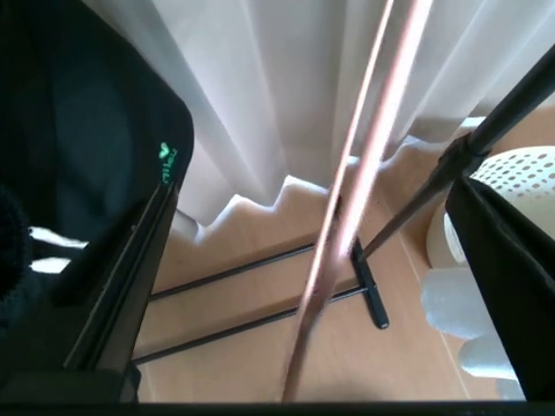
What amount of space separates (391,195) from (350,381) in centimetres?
56.8

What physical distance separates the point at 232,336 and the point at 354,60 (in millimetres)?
835

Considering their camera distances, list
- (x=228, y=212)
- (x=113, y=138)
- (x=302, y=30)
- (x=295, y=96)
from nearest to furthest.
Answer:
(x=113, y=138) → (x=302, y=30) → (x=295, y=96) → (x=228, y=212)

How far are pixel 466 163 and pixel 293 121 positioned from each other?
0.512 metres

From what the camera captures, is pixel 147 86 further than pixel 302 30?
No

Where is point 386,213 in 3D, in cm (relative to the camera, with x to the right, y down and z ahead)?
(34.2, 1.6, 117.9)

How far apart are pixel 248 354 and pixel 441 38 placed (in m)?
0.918

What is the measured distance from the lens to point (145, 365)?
3.590 feet

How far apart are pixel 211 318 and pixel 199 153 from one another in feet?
1.878

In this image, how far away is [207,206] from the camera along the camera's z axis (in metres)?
1.011

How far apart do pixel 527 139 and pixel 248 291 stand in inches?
40.30

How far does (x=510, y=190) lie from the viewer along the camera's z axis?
42.87 inches

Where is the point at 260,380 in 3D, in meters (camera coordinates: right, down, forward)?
(-0.048, 0.488, 1.063)

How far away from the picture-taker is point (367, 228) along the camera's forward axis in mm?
1167

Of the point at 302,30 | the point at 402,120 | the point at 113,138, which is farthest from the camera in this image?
the point at 402,120

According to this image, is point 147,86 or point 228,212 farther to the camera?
point 228,212

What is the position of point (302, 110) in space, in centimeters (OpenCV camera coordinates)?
(5.0, -19.9, 76.9)

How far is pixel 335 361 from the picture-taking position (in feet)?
3.486

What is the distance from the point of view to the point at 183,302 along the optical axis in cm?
114.2

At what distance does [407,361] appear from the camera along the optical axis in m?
1.050

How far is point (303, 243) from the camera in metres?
1.168

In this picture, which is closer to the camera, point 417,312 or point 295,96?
point 295,96

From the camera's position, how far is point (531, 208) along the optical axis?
106.2cm
